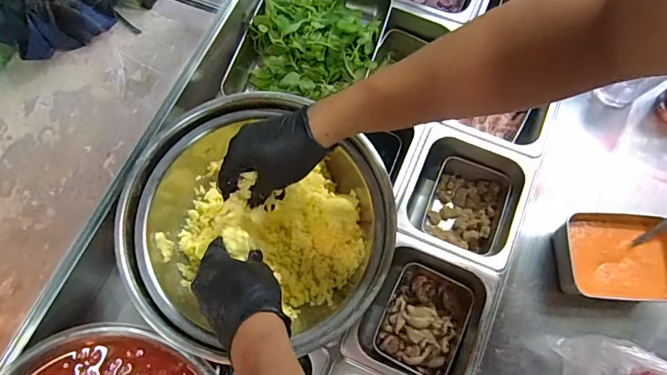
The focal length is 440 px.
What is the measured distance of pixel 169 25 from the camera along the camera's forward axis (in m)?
1.633

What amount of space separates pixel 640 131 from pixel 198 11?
150.0 cm

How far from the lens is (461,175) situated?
72.4cm

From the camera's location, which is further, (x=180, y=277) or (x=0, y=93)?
(x=0, y=93)

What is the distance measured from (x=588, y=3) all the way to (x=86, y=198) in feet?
4.912

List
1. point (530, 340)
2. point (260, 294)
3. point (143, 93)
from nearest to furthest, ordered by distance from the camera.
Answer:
point (260, 294) → point (530, 340) → point (143, 93)

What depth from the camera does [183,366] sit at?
47.1 cm

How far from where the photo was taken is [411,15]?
0.727 meters

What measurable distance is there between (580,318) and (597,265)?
0.233ft

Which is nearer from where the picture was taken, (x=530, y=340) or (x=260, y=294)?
(x=260, y=294)

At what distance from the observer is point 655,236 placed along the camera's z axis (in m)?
0.567

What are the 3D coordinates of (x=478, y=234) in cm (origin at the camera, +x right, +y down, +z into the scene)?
(21.7, 7.0, 67.5)

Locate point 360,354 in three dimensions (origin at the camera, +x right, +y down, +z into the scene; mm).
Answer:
(33, 210, 563)

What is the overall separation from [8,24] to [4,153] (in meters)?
0.449

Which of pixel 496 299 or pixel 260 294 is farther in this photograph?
pixel 496 299

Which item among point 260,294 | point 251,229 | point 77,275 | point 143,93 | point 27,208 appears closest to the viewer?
point 260,294

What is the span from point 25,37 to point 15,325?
93.2cm

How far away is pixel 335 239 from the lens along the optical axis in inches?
20.94

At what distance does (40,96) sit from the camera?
1.523 meters

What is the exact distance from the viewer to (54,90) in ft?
5.071

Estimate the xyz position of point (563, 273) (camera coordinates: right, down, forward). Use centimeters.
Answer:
(30.5, 11.5, 60.5)

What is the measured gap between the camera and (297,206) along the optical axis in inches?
21.26

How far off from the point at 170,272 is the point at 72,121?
1.258 metres
